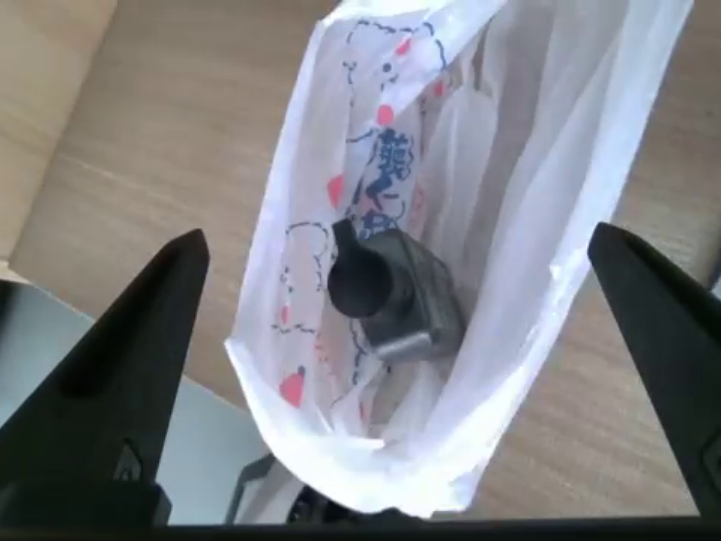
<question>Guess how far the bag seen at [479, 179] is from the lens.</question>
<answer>31.5 centimeters.</answer>
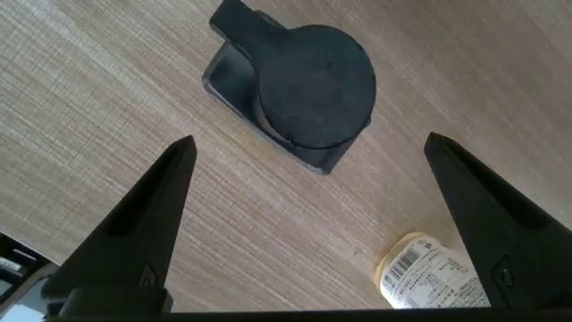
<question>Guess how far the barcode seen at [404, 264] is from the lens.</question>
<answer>21.5 centimeters.</answer>
